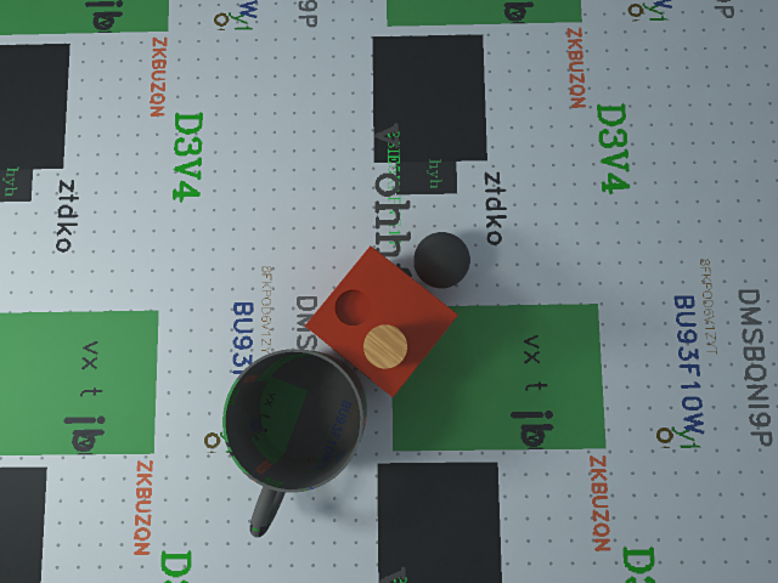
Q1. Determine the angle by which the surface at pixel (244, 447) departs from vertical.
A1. about 1 deg

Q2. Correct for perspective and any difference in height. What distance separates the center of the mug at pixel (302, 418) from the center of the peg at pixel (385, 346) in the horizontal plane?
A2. about 3 inches

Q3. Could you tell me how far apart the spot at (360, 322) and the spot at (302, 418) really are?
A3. about 4 inches

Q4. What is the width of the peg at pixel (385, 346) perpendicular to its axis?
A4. about 1 inch

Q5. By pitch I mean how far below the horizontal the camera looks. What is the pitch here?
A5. about 83 deg

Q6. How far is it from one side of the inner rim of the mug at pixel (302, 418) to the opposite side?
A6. about 3 inches

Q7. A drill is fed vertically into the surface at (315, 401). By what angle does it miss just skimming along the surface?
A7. about 90 deg

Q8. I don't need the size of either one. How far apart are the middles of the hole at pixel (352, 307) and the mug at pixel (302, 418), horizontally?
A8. about 3 inches

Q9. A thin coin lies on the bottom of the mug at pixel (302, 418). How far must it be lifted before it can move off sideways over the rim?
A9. about 3 inches

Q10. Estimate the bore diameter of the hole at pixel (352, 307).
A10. about 1 inch

